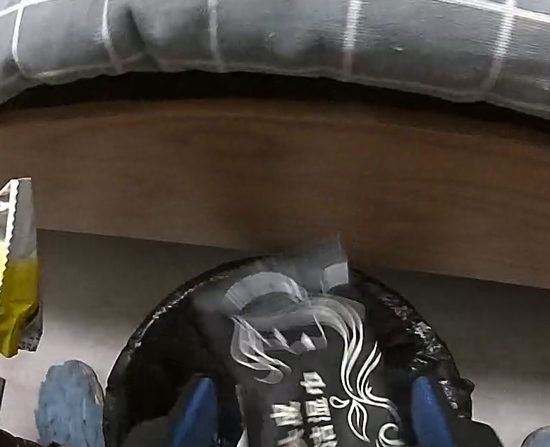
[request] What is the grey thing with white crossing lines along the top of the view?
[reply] It is checked fabric bedding, such as a quilt or mattress cover.
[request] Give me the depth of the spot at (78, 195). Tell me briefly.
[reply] 32.8 centimeters.
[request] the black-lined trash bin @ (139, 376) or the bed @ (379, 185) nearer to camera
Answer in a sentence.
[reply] It's the bed.
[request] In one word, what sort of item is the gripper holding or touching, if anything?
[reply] Packet
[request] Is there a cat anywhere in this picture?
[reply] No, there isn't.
